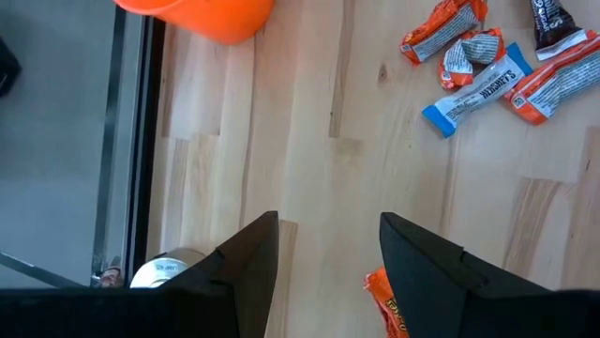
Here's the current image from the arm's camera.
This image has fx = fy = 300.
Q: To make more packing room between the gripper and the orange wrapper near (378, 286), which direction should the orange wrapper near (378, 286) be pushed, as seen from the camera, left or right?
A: Right.
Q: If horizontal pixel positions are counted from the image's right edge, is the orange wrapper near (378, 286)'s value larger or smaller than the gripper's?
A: Smaller.
